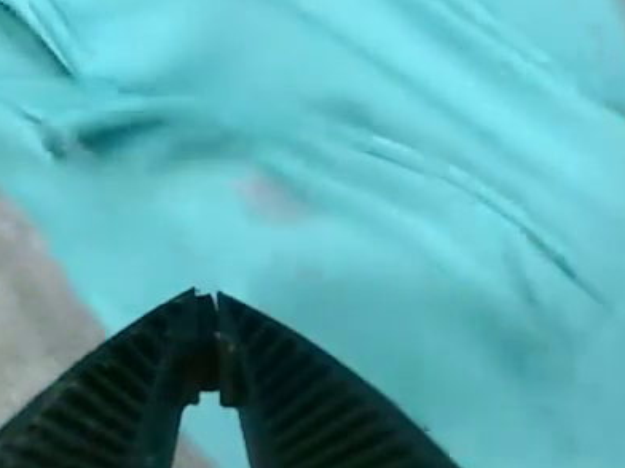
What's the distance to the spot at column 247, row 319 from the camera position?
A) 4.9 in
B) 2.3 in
A) 4.9 in
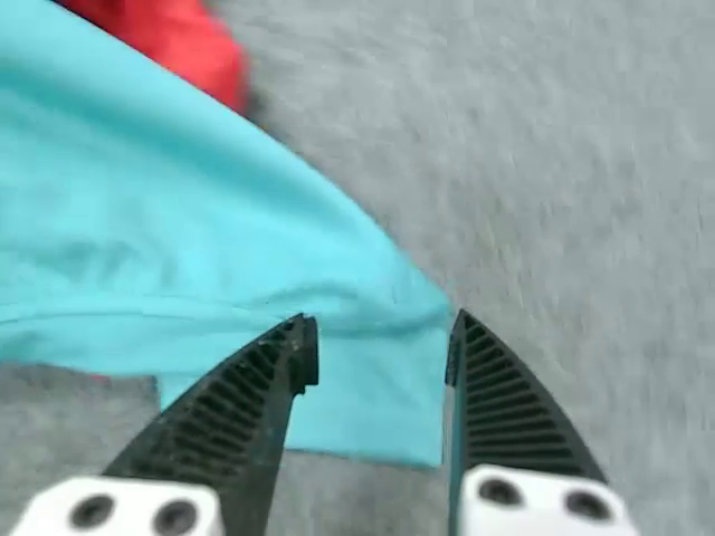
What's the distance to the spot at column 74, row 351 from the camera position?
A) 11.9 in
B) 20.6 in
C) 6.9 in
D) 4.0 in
C) 6.9 in
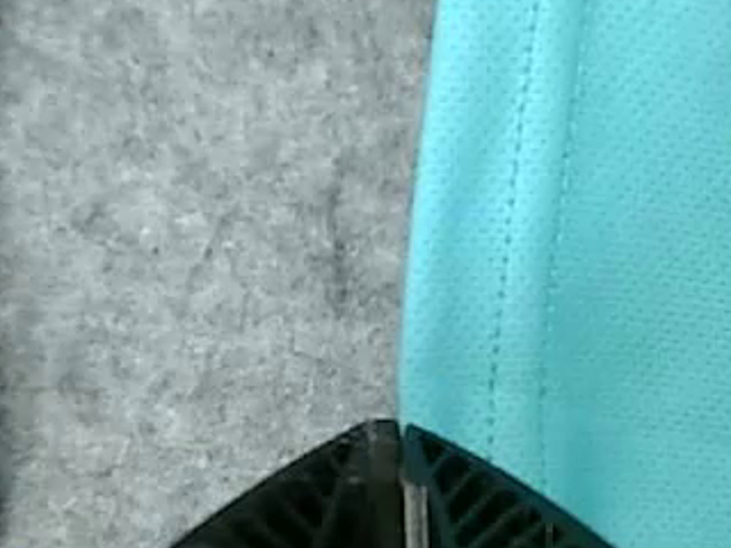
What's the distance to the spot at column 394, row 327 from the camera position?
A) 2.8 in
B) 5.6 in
B) 5.6 in
